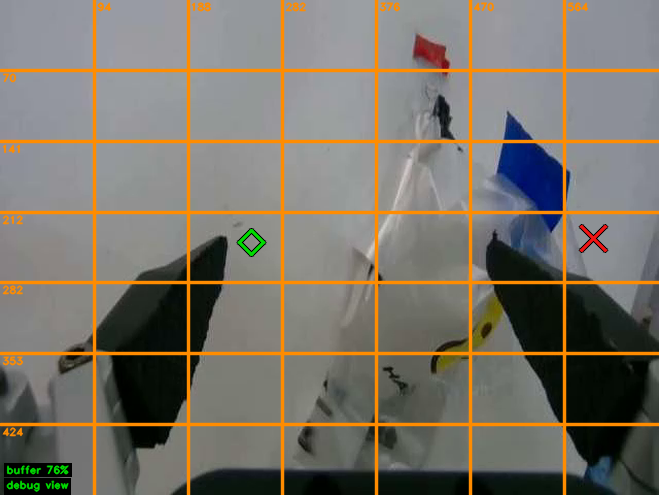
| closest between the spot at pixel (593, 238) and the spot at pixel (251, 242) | the spot at pixel (251, 242) |
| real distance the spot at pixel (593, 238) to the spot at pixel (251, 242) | 0.597 metres |
